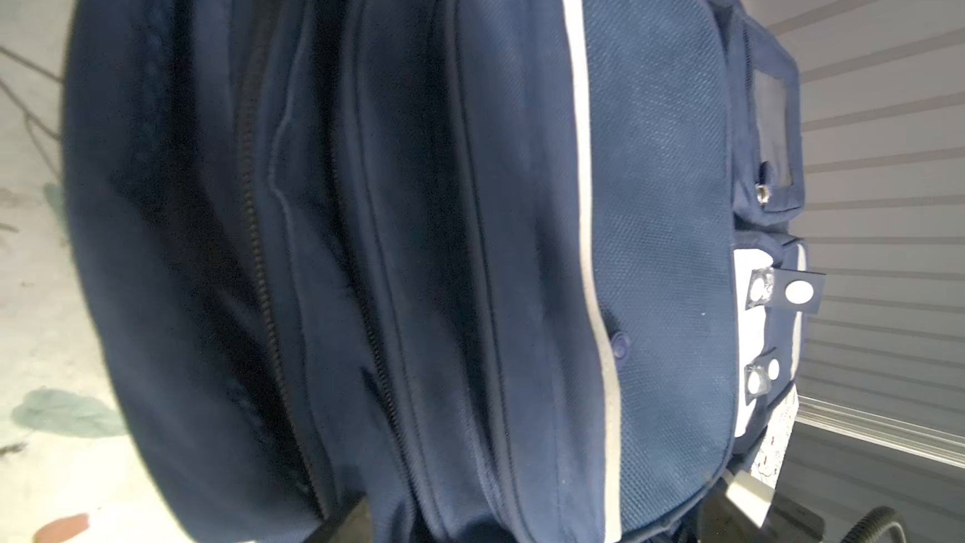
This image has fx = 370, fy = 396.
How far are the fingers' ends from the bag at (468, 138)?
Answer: The gap is 9.2 centimeters.
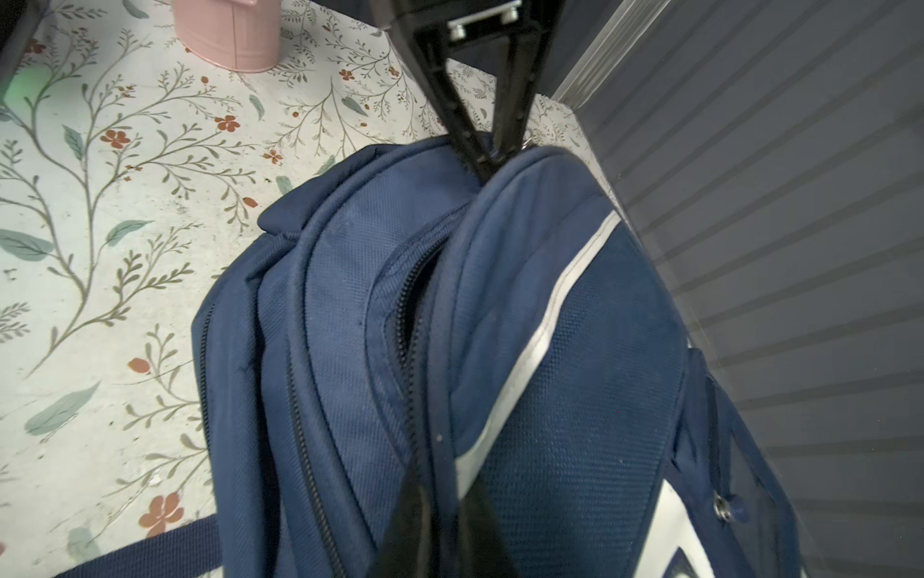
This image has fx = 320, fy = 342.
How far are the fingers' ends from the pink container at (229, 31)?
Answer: The gap is 38.2 centimeters.
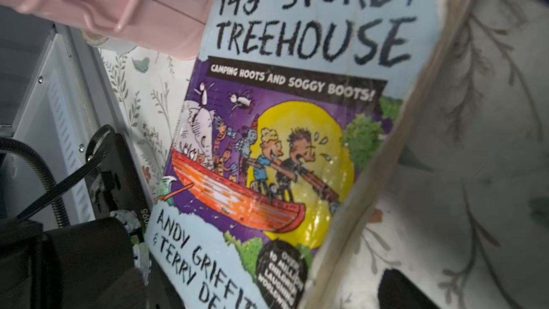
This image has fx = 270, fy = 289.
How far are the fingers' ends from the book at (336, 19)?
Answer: The gap is 10.0 centimeters.
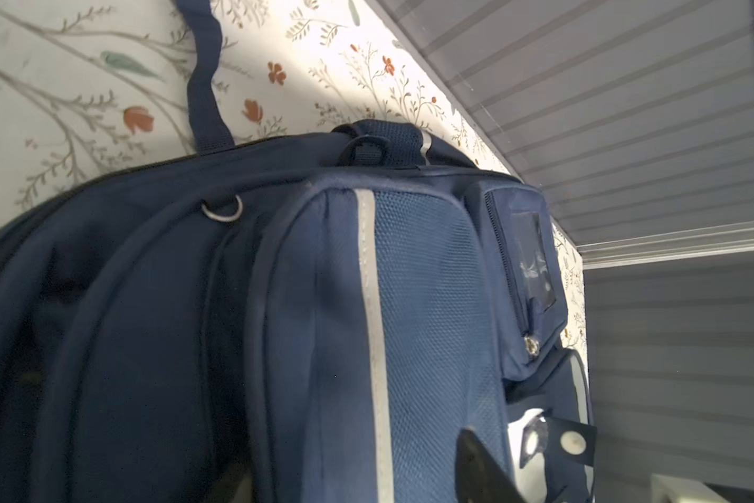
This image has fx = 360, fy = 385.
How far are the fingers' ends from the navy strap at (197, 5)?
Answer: The gap is 26.0 centimeters.
